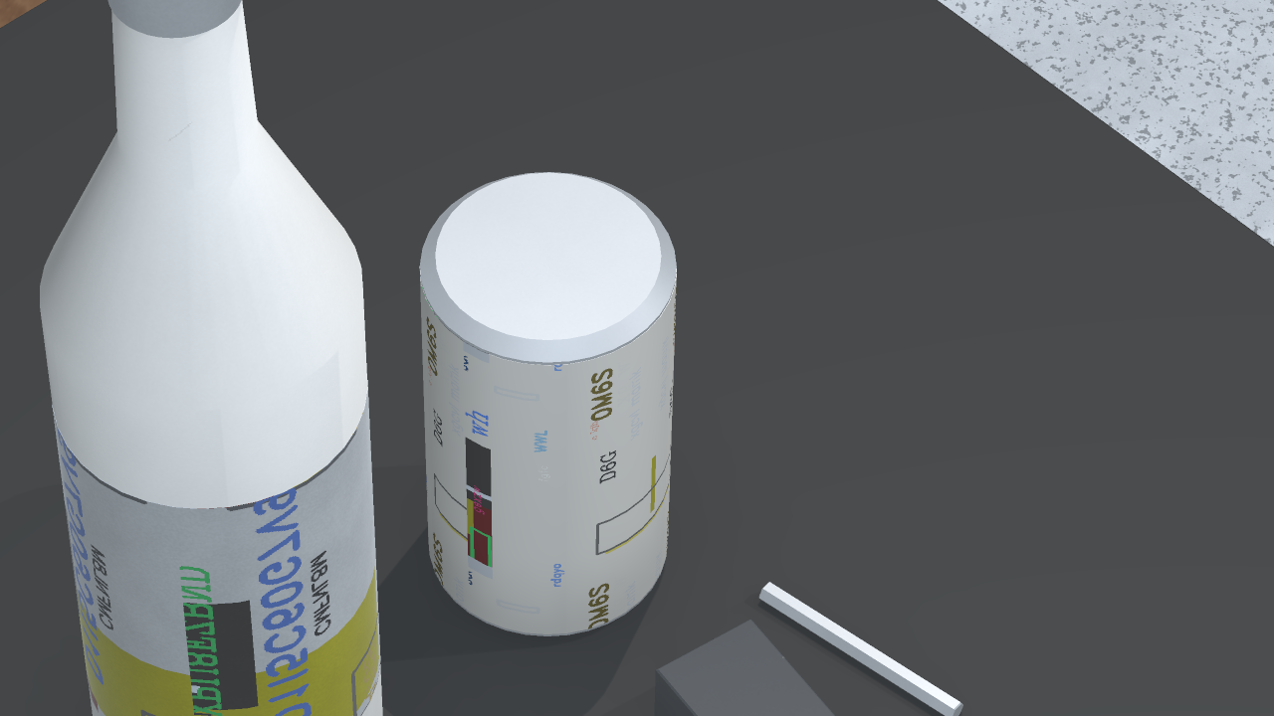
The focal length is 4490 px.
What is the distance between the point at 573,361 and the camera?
1.13 metres

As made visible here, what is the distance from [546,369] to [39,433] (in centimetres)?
19.9

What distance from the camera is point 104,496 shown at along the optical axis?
1069 mm

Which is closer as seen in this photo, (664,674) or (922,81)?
(664,674)

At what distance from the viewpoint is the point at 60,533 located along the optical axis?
4.086 ft

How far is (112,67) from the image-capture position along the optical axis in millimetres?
1364

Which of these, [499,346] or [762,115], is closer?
[499,346]

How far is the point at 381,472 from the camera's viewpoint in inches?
49.66

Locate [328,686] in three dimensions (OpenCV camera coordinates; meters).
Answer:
(-0.078, 0.083, 1.131)

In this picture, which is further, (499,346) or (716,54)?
(716,54)

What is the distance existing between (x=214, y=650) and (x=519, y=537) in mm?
116

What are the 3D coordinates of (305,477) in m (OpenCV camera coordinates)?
(-0.079, 0.028, 1.065)

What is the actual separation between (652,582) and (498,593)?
4.6 centimetres

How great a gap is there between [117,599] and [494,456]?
0.385 ft

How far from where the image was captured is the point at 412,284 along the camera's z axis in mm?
1308

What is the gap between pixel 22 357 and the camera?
1.29 m

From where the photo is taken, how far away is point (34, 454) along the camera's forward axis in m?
1.26

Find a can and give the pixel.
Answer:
(547,401)
